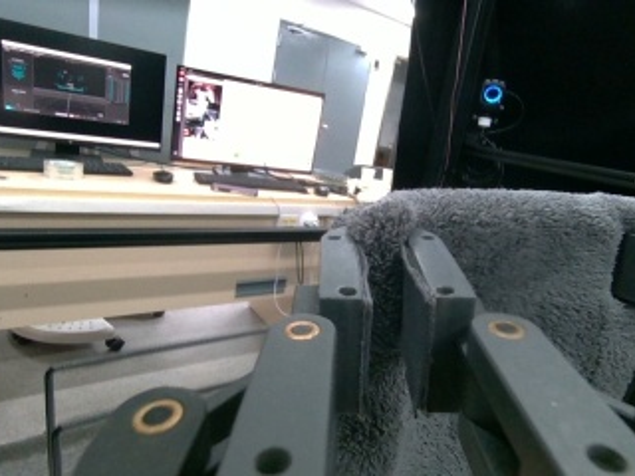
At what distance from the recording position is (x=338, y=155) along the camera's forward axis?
5.18 meters

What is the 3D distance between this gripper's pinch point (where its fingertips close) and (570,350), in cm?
9.2

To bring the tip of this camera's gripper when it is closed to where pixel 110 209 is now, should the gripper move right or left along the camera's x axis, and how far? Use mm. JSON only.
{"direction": "left", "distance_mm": 601}

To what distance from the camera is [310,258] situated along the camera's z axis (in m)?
1.74

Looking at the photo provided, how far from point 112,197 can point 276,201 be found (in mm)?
546

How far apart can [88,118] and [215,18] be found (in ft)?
9.74

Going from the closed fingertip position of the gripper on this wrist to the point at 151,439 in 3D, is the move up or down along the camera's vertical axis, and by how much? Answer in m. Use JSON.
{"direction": "down", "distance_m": 0.018}

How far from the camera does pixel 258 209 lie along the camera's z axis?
150.0 centimetres

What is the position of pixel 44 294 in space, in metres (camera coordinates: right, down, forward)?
(-0.792, 0.165, 1.264)

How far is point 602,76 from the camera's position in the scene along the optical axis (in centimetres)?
118.2

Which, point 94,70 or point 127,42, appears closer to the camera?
point 94,70

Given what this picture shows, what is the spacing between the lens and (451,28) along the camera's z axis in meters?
1.38

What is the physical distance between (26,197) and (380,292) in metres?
1.28

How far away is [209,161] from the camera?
1.74 metres

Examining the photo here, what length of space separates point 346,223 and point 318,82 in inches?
194.79

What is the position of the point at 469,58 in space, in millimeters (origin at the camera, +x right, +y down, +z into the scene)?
(498, -588, 1384)

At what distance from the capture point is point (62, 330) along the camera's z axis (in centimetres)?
163.1

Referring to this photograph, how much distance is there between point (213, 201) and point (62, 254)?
46.0 cm

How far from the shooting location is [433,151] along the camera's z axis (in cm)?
149.8

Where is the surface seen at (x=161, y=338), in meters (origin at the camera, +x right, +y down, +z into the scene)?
(-0.671, 0.434, 1.874)

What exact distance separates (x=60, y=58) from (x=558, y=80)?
5.195 ft

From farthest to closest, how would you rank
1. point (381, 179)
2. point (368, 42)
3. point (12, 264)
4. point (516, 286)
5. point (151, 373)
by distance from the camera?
point (368, 42) > point (381, 179) > point (151, 373) > point (12, 264) > point (516, 286)

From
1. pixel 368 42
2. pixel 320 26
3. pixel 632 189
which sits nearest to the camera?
pixel 632 189

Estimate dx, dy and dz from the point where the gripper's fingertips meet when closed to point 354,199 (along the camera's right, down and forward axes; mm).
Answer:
(139, -166, 1658)

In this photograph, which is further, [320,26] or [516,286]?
[320,26]

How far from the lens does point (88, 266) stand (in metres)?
1.31

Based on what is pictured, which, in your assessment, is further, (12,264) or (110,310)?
(110,310)
